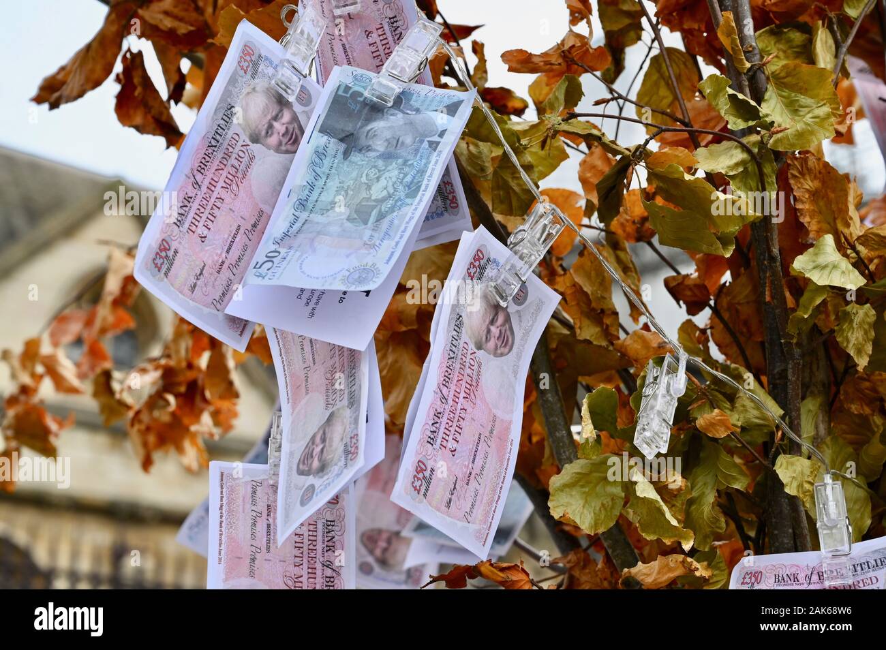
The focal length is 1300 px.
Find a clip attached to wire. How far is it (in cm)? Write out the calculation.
Location: (833, 531)
Edges: (827, 472), (838, 584)
Span in the image = √((838 - 827)² + (584 - 472)²) = 113 px
Physical span ≈ 5.3 cm
Distance = focal length · physical span / span in the image = 1300 · 5.3 / 113 = 61.0 cm
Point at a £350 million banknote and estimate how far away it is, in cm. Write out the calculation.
Location: (470, 398)
Edges: (449, 535), (497, 241)
Span in the image = √((497 - 449)² + (535 - 241)²) = 298 px
Physical span ≈ 14.0 cm
Distance = focal length · physical span / span in the image = 1300 · 14.0 / 298 = 61.1 cm
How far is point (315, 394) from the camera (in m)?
0.637
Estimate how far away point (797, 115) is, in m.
0.625
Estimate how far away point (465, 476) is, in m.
0.607
